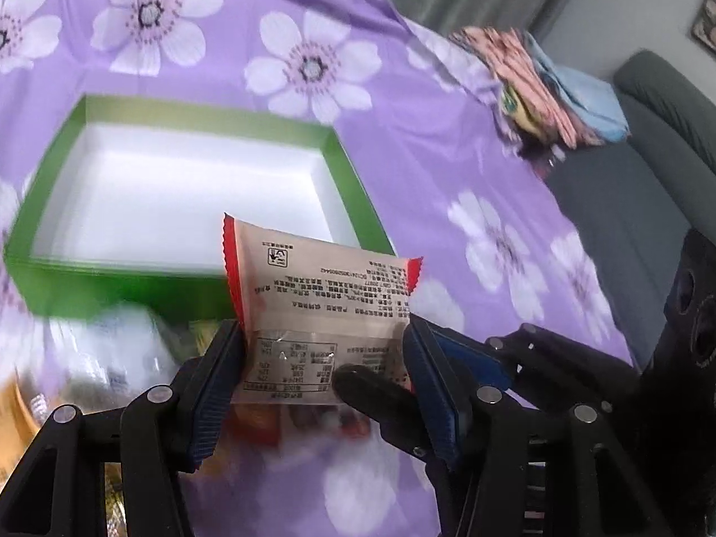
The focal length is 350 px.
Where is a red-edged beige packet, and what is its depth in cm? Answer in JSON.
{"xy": [315, 305], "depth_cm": 12.3}
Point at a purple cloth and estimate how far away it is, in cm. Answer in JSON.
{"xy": [215, 29], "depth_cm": 46.8}
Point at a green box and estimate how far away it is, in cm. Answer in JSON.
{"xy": [55, 285], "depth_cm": 15.7}
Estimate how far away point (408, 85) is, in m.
0.586
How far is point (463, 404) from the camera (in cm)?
7.2
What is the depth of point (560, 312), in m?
0.462
